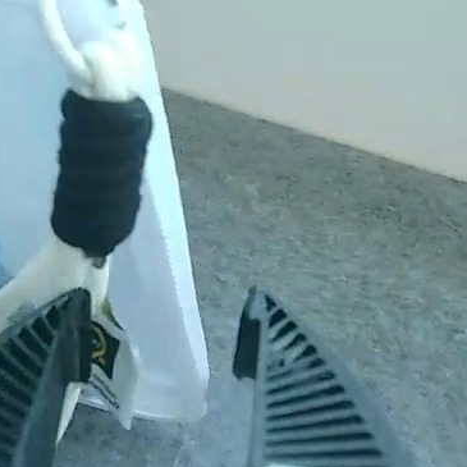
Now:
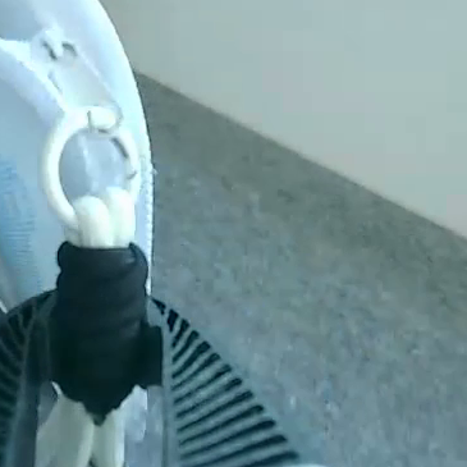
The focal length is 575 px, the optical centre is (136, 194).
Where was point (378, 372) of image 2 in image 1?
[418, 368]
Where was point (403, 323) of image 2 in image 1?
[437, 302]
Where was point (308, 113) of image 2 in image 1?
[298, 85]
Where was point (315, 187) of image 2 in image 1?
[318, 163]
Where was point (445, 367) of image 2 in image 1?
out of view
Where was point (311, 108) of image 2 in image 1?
[299, 79]
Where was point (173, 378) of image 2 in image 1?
on the gripper
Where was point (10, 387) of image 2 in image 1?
on the gripper
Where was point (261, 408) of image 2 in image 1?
on the gripper
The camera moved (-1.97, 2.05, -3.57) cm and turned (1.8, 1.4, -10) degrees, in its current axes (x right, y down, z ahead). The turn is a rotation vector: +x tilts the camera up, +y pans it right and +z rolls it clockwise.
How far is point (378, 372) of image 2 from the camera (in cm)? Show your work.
In image 1: (418, 368)
Lens distortion: small
Corrected for the turn = (418, 368) rotated by (-1.8, -1.4, 10) degrees = (368, 431)
Disparity in y = 431 − 372 = 59 px
Pixels from centre = 431 − 194 = 237 px
Depth = (focal length × move down − pixels from centre × move ahead) / disparity = (575 × 2.05 − 237 × (-3.57)) / 59 = (1178.75 − (-846.09)) / 59 = 2024.84 / 59 = 34.3 cm
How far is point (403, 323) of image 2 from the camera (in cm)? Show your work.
In image 1: (437, 302)
Lens distortion: small
Corrected for the turn = (437, 302) rotated by (-1.8, -1.4, 10) degrees = (397, 369)
Disparity in y = 369 − 323 = 46 px
Pixels from centre = 369 − 194 = 175 px
Depth = (focal length × move down − pixels from centre × move ahead) / disparity = (575 × 2.05 − 175 × (-3.57)) / 46 = (1178.75 − (-624.75)) / 46 = 1803.5 / 46 = 39.2 cm
